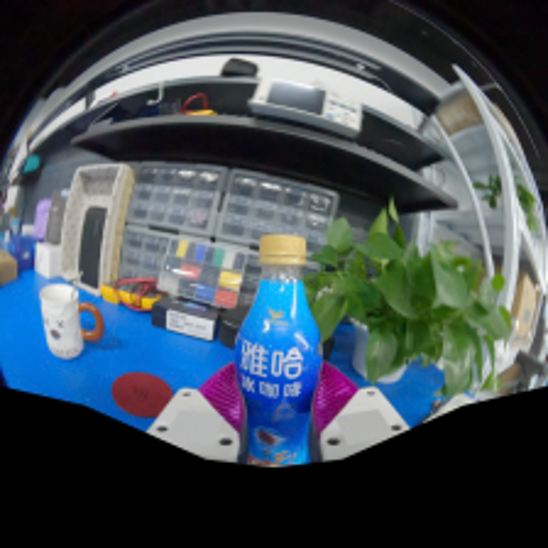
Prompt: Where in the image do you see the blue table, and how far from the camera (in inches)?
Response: (135, 355), 11.0 inches

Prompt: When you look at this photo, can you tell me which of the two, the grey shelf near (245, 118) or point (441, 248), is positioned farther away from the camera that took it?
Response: The grey shelf near (245, 118)

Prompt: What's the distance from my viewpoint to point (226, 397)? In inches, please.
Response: Roughly 3.6 inches

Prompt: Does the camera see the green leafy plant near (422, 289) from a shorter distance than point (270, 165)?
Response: Yes

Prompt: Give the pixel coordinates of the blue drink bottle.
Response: (280, 363)

